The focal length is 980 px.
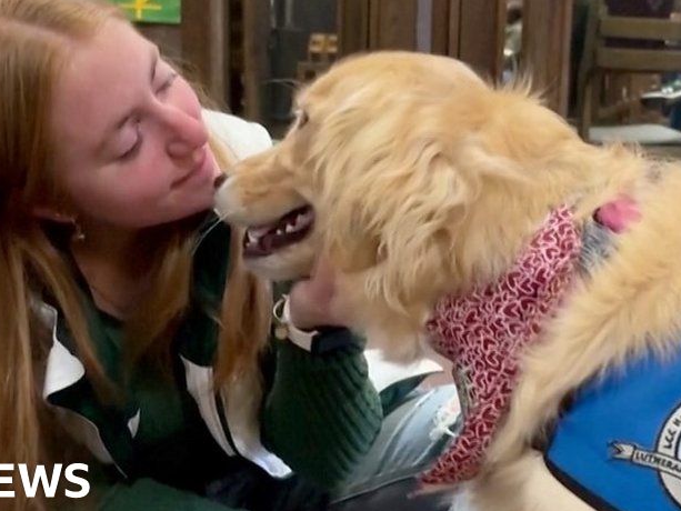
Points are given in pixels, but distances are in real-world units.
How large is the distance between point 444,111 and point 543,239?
14 cm

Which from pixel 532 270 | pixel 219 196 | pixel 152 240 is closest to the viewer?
pixel 532 270

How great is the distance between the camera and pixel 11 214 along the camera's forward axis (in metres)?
1.04

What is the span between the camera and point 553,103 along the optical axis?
2.51 meters

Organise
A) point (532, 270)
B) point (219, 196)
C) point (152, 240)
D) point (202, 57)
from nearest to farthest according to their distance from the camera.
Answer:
point (532, 270)
point (219, 196)
point (152, 240)
point (202, 57)

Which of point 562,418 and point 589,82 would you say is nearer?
point 562,418

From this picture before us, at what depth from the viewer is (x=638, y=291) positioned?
77 centimetres

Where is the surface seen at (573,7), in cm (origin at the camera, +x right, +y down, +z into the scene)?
(61, -65, 256)

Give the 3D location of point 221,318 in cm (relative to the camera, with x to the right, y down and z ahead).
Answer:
(-13, 7, 110)

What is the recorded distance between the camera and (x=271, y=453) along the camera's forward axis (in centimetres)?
120

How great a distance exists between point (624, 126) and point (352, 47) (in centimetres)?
78

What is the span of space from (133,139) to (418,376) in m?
0.53

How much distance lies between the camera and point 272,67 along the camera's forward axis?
2.84 m

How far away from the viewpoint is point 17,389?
980 mm

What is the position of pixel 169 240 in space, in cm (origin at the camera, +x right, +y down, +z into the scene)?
(-19, -2, 110)

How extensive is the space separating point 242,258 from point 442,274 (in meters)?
0.27

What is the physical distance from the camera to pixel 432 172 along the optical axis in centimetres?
79

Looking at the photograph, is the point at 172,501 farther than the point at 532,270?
Yes

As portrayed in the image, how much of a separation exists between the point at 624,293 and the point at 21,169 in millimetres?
610

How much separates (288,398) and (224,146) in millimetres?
314

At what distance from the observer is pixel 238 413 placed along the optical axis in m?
1.13

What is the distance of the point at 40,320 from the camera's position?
3.35 ft

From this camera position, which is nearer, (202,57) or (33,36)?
(33,36)
